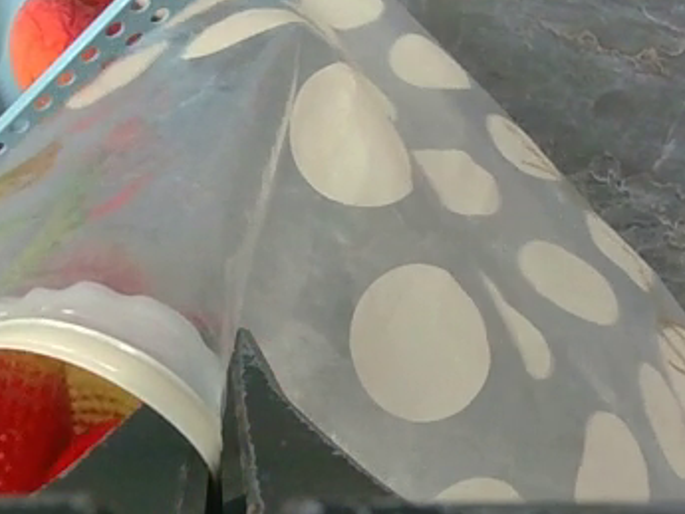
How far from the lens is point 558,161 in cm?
34.2

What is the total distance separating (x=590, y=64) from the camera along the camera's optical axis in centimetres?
34.2

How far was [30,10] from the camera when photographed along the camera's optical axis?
35.8cm

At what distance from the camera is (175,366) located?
0.112 metres

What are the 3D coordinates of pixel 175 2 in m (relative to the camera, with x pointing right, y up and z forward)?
(-0.068, 0.103, 0.340)

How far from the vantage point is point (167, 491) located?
0.078 meters

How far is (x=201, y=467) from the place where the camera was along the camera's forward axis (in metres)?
0.087

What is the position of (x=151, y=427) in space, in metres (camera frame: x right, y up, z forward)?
(-0.022, -0.020, 0.097)

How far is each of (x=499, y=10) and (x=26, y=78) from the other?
8.03 inches

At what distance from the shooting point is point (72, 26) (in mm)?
356

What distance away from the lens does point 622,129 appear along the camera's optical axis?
33.6cm

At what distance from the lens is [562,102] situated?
34.4 centimetres

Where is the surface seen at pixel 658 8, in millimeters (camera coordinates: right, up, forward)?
(116, 93, 336)
